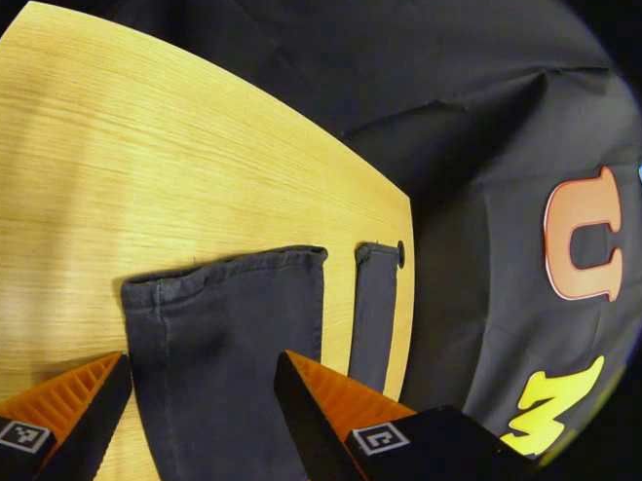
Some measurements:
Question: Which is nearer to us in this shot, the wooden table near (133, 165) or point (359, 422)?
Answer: Point (359, 422)

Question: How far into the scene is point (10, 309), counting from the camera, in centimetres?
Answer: Approx. 6.8cm

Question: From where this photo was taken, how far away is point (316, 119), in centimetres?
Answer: Approx. 72.9cm

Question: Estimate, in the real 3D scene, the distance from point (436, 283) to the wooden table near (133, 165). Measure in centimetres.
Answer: Approx. 68.2cm

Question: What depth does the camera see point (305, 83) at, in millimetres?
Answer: Approx. 632mm

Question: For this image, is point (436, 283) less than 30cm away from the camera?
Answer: Nope

